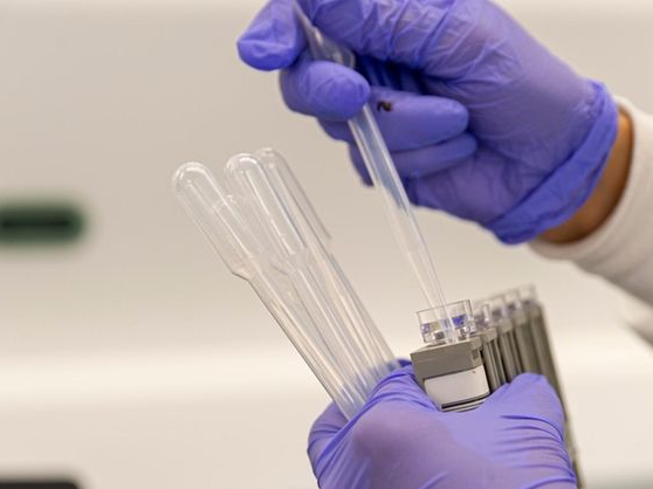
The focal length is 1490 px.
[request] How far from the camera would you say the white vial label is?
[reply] 504 millimetres
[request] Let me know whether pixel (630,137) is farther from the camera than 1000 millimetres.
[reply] no
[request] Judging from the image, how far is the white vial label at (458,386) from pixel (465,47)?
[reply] 151 millimetres
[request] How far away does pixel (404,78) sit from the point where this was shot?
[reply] 611 millimetres
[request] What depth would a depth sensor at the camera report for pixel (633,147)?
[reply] 661 millimetres
